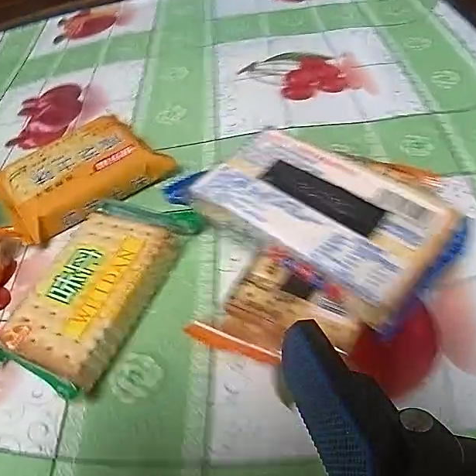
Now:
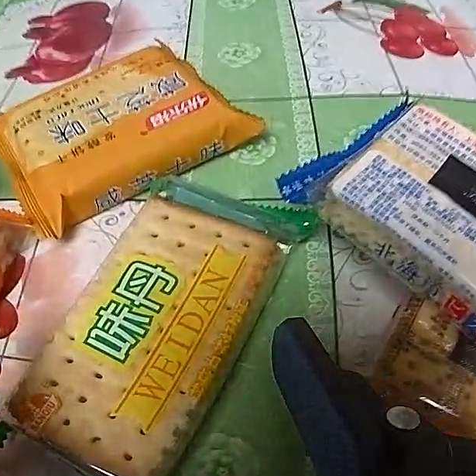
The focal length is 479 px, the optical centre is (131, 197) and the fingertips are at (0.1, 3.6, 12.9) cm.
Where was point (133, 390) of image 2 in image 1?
[72, 318]
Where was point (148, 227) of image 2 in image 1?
[88, 230]
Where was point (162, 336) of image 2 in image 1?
[91, 287]
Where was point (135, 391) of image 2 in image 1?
[73, 318]
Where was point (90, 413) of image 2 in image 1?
[47, 334]
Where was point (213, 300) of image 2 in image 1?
[124, 266]
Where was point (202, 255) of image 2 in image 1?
[119, 242]
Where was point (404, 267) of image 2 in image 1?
[242, 233]
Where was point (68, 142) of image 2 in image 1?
[43, 184]
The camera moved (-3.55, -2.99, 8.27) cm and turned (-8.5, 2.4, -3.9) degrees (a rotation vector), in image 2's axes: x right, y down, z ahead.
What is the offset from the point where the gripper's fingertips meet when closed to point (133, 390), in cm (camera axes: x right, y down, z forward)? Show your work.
Match in image 1: (72, 318)
Lens distortion: large, but it has little effect on this depth
Without the rotation = (72, 318) rotated by (8.5, -2.4, 3.9) degrees = (48, 240)
Parallax in y = 240 − 390 = -150 px
Pixels from centre = 240 − 197 = 43 px
Depth = (focal length × move down − pixels from centre × move ahead) ÷ parallax = (479 × (-2.99) − 43 × 8.27) ÷ (-150) = (-1432.21 − 355.61) ÷ (-150) = -1787.82 ÷ (-150) = 11.9 cm
Right of the camera ≈ 0.0 cm
Down from the camera ≈ 5.1 cm
From the fingertips = (right, down, depth) − fingertips = (0.0, 5.1, 11.9) − (0.1, 3.6, 12.9) = (-0.1, 1.5, -1.0) cm
Between the fingers? maybe
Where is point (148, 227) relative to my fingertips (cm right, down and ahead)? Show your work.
Match in image 1: (88, 230)
Lens distortion: small
Without the rotation = (88, 230) rotated by (8.5, -2.4, 3.9) degrees = (68, 155)
Parallax in x = 68 − 148 = -80 px
Pixels from centre = 68 − 131 = -63 px
Depth = (focal length × move right − pixels from centre × move ahead) ÷ parallax = (479 × (-3.55) − (-63) × 8.27) ÷ (-80) = (-1700.45 − (-521.01)) ÷ (-80) = -1179.44 ÷ (-80) = 14.7 cm
Right of the camera = (x − centre x) × depth ÷ focal length = (148 − 131) × 14.7 ÷ 479 = 0.5 cm
Down from the camera = (y − centre y) × depth ÷ focal length = (227 − 197) × 14.7 ÷ 479 = 0.9 cm
From the fingertips = (right, down, depth) − fingertips = (0.5, 0.9, 14.7) − (0.1, 3.6, 12.9) = (0.4, -2.7, 1.8) cm
Between the fingers? no
